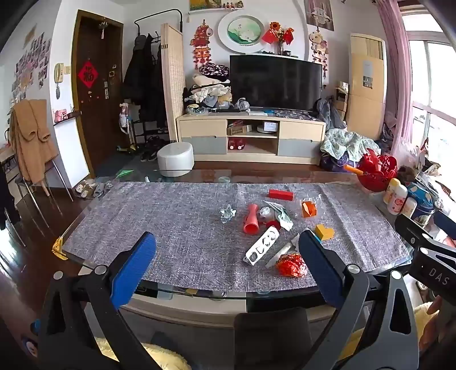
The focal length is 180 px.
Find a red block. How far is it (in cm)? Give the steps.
Pixel: (280, 194)
Edge pixels: (268, 193), (293, 196)
Size in pixels = √((293 − 268)² + (196 − 193)²) = 25 px
True size ≈ 8.0 cm
Depth = focal length × true size / size in pixels = 180 × 8.0 / 25 = 57.6 cm
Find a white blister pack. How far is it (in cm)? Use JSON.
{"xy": [261, 245], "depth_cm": 35.5}
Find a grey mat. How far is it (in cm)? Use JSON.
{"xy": [171, 228], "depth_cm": 43.2}
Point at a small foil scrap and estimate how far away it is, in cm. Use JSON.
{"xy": [228, 213], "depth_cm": 46.5}
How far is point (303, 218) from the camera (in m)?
0.453
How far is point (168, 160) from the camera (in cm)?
132.0
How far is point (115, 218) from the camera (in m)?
0.452
